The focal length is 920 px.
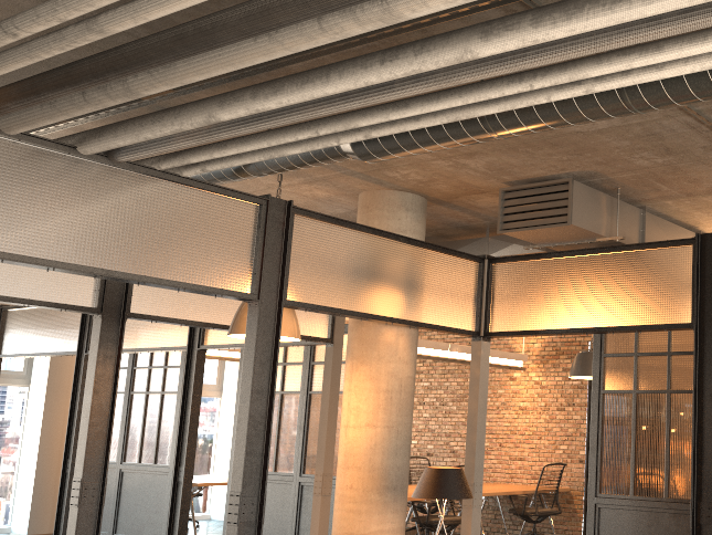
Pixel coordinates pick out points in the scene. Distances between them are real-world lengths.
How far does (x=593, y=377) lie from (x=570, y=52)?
4.76 m

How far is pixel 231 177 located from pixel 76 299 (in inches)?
69.5

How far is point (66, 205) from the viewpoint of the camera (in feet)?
16.6

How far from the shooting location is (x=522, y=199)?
616cm

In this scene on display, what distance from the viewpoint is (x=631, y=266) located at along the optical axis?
6.13 meters

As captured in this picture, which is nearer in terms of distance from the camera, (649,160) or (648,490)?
(649,160)

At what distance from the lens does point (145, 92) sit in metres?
4.06

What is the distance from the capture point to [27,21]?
11.7ft

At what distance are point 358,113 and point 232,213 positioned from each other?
167 cm

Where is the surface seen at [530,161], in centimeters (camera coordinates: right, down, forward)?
(108, -67, 576)

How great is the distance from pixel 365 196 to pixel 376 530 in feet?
7.68

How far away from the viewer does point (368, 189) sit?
6.86m

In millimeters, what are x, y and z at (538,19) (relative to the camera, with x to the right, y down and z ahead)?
(582, -816, 2991)

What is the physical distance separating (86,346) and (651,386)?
647 cm

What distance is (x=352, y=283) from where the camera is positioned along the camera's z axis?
245 inches

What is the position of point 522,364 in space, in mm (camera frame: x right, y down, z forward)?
(2237, 1323, 12499)

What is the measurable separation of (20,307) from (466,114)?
371 inches

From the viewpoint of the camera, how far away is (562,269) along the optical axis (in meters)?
6.58

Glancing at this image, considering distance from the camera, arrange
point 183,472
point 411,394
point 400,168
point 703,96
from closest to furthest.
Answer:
point 703,96
point 400,168
point 411,394
point 183,472

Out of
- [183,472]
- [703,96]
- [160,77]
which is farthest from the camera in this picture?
[183,472]

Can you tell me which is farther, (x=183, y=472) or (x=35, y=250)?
(x=183, y=472)

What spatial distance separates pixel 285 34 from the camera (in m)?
3.38
